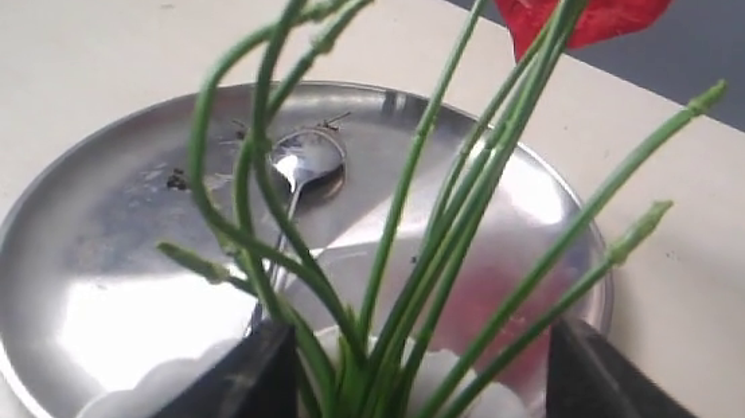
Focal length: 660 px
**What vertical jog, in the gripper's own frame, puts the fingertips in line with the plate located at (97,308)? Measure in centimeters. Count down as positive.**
6.3

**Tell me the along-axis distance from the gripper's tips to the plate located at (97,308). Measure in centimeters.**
13.1

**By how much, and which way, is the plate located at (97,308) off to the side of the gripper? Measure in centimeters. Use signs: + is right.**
-12.9

